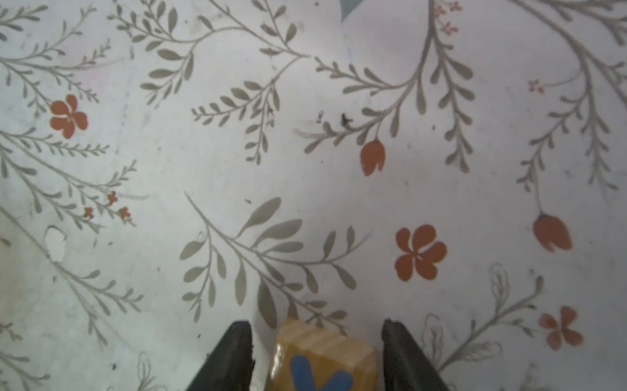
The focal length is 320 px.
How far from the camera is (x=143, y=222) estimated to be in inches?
4.42

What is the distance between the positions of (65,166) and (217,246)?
2.44 inches

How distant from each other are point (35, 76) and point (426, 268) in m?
0.150

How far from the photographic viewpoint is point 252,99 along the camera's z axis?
10.4 centimetres

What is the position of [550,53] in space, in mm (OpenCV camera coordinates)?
(72, -40, 92)

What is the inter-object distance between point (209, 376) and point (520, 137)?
0.338ft

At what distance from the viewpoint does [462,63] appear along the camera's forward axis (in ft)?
0.312

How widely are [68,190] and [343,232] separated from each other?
9.8 cm

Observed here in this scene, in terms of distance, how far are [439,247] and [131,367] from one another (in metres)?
0.110

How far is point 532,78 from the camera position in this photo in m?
0.093

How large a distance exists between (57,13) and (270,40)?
0.262 feet

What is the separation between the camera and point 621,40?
0.089 metres

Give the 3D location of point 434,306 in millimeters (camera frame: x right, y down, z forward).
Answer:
(38, 32, 102)

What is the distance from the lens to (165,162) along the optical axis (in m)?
0.110

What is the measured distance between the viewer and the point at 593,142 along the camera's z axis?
9.3cm

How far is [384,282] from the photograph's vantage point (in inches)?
4.09

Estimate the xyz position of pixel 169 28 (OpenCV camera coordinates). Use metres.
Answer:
(-0.050, -0.054, 0.105)

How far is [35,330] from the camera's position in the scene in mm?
121
